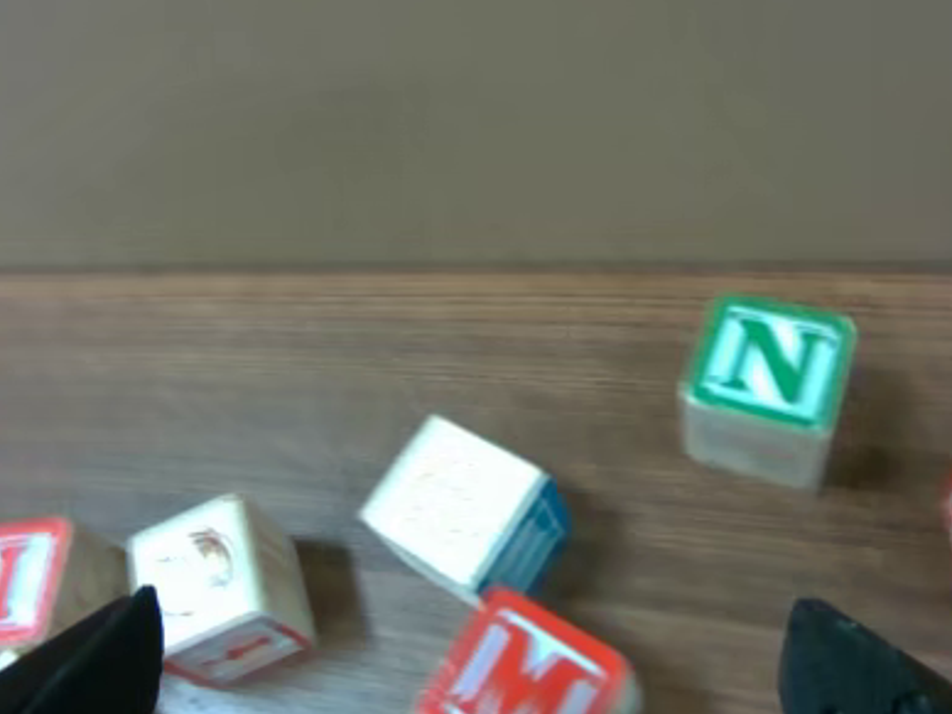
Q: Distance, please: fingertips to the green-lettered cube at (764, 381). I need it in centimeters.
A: About 9.9 cm.
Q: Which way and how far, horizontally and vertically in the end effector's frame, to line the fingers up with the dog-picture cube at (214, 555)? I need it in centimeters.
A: Left by 5.8 cm / down by 4.6 cm.
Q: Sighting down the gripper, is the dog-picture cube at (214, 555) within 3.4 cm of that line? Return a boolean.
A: False
